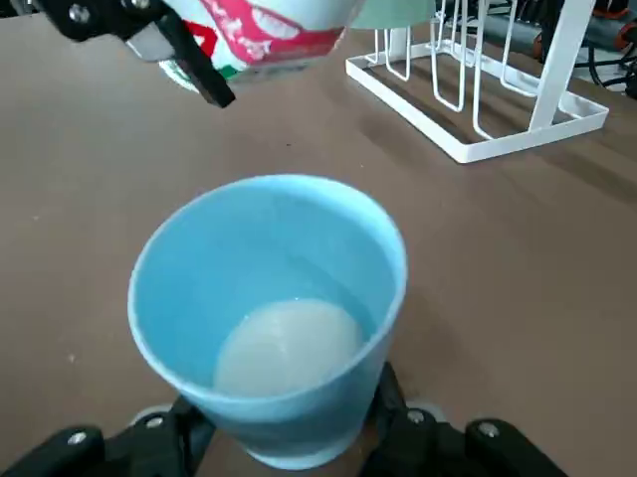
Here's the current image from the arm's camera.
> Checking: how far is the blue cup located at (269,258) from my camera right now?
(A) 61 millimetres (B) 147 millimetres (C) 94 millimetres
(B) 147 millimetres
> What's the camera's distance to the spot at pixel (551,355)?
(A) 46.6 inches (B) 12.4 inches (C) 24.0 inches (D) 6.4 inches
(D) 6.4 inches
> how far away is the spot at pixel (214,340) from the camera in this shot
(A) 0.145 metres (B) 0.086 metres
(A) 0.145 metres
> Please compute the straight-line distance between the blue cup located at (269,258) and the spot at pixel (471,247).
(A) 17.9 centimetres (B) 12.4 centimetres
(B) 12.4 centimetres
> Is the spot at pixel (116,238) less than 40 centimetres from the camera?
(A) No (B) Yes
(B) Yes
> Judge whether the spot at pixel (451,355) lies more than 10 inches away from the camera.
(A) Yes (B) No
(B) No
